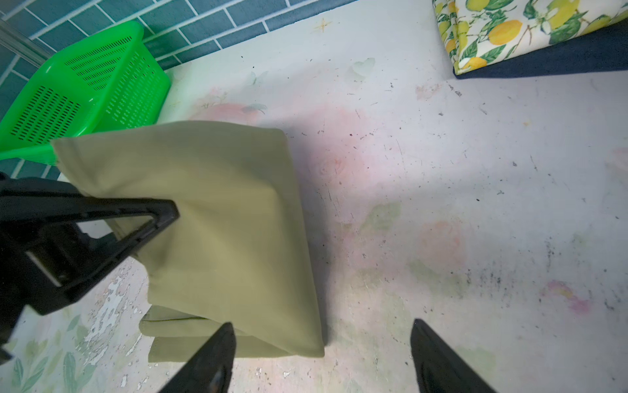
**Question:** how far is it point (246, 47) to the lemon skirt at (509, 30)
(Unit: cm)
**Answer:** 43.2cm.

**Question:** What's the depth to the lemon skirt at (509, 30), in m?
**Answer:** 0.212m.

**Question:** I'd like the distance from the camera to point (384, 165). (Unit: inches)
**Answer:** 10.6in.

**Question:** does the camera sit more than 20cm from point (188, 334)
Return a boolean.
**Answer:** True

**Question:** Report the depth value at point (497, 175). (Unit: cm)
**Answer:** 22.6cm.

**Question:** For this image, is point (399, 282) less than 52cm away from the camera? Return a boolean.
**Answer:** True

